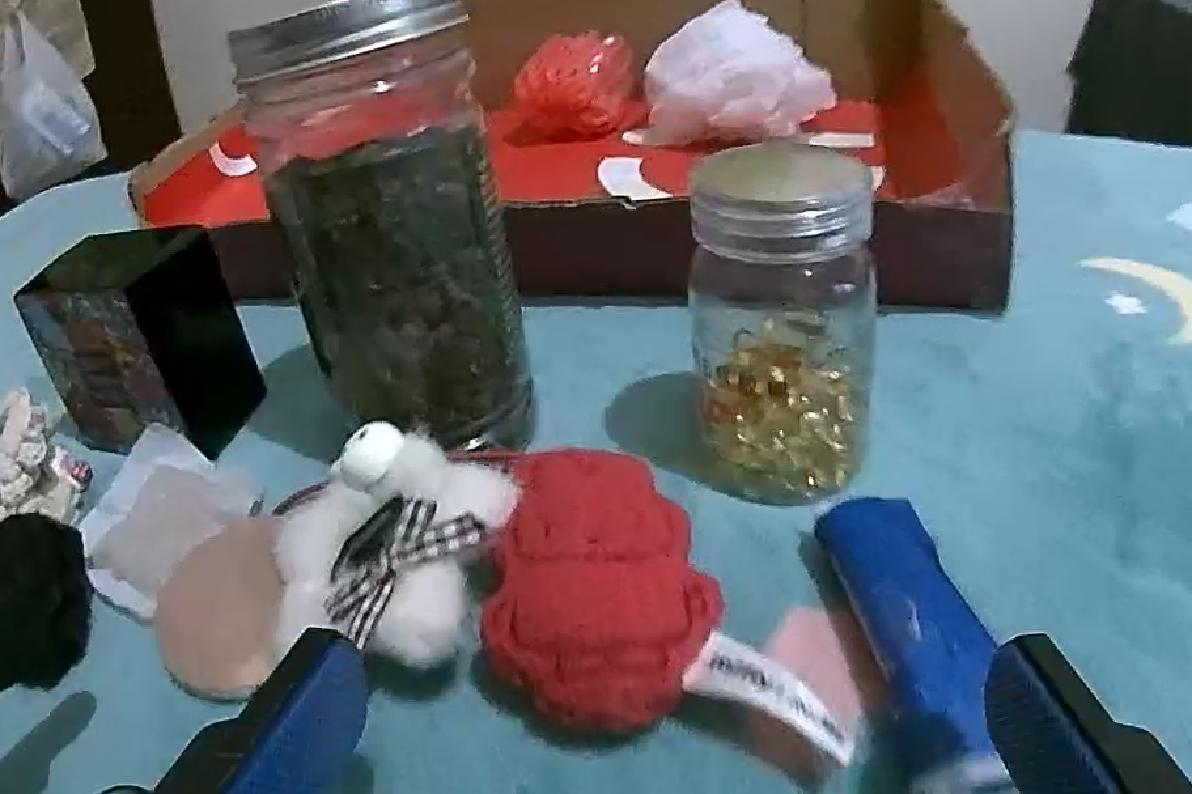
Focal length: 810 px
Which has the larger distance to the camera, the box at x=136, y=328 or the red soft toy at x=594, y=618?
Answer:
box
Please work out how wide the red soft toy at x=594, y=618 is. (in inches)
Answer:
1.6
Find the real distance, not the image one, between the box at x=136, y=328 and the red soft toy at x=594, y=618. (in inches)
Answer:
6.3
